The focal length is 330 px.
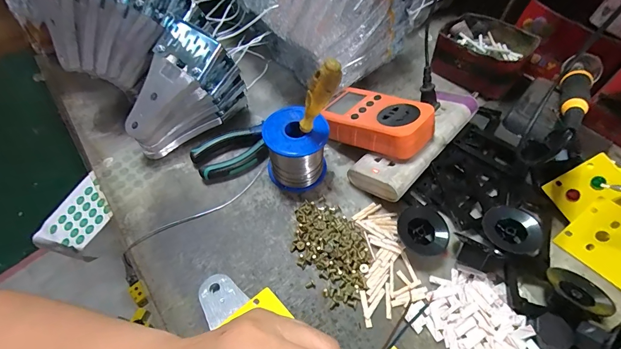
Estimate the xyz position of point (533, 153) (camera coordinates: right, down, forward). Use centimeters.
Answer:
(24.7, -2.4, 36.3)

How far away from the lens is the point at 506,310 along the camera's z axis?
10.89 inches

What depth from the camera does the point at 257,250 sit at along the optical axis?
12.37 inches

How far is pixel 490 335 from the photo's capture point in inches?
10.46

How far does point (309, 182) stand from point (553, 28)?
1.203 ft

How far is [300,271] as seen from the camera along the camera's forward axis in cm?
30.3

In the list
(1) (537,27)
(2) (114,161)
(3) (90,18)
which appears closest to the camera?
(3) (90,18)

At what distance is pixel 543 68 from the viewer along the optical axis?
445mm

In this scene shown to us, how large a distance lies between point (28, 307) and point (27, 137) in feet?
5.246

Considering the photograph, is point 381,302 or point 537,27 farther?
point 537,27

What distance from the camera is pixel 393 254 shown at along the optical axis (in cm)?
31.0

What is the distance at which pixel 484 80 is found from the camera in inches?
16.82

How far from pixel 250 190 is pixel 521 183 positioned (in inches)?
11.24

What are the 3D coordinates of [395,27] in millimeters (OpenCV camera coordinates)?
(113, -193, 432)

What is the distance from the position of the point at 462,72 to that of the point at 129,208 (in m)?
0.437

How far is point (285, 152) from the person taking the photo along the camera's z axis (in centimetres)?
30.7

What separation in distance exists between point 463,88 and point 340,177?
0.232m

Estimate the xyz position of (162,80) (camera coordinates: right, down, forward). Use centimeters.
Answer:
(-15.4, -9.8, 34.1)

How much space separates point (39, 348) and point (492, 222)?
0.366 m

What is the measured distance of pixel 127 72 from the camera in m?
0.369

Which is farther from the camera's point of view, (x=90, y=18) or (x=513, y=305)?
(x=90, y=18)

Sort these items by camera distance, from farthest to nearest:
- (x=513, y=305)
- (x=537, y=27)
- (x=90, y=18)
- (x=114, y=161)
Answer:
1. (x=537, y=27)
2. (x=114, y=161)
3. (x=90, y=18)
4. (x=513, y=305)

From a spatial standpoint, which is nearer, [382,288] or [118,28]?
[382,288]
